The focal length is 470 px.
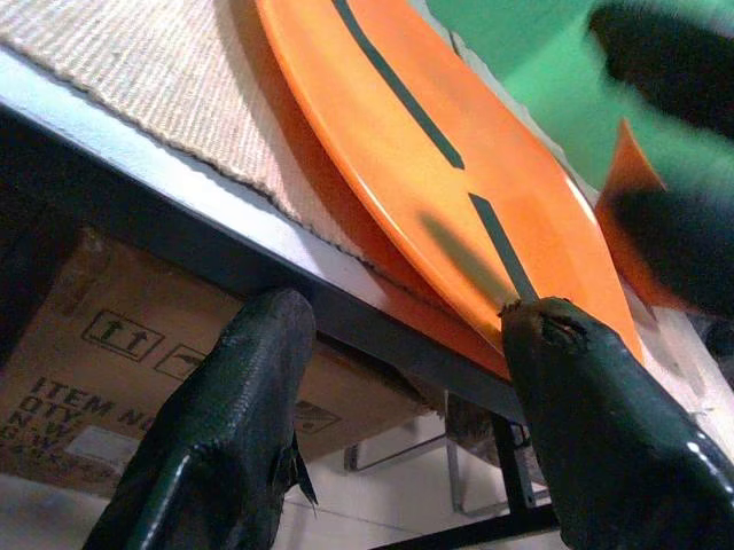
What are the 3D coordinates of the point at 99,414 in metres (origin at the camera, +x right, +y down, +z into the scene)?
(-0.272, 0.139, 0.464)

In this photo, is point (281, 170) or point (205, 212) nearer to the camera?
point (205, 212)

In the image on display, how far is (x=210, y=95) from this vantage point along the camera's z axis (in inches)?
3.96

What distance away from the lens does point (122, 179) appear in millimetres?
76

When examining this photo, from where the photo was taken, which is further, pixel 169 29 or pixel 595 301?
pixel 595 301

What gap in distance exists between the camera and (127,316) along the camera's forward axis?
13.29 inches

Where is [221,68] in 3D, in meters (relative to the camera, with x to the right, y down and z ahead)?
(-0.035, -0.049, 0.109)

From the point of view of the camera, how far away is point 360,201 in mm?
117

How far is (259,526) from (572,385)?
0.166 ft

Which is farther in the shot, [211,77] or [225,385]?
[211,77]

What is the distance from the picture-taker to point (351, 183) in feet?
0.348

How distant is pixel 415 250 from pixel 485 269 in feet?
0.126

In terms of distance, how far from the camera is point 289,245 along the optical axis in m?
0.096

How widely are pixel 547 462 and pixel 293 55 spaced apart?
102mm

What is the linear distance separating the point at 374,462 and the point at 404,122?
2.880ft

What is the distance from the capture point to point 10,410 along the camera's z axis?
0.463 m

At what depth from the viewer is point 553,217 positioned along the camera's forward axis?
0.739ft

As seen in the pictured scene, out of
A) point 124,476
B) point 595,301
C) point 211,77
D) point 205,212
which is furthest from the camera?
point 595,301

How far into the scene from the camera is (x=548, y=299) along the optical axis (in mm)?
87

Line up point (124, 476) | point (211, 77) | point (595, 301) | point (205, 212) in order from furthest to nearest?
point (595, 301), point (211, 77), point (205, 212), point (124, 476)

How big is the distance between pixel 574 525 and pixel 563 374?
22 millimetres

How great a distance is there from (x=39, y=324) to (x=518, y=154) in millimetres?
359

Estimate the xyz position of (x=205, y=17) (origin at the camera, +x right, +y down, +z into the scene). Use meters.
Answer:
(-0.041, -0.064, 0.116)
